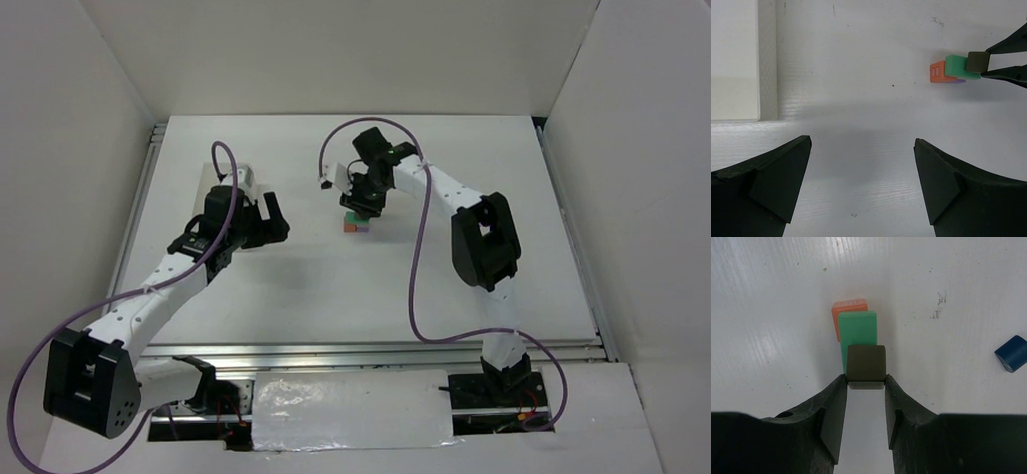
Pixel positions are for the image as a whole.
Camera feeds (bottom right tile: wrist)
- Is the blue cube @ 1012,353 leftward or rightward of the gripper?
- Pretty sure it's right.
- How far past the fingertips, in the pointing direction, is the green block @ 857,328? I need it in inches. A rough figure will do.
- 1 inch forward.
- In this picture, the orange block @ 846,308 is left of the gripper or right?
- That's left.
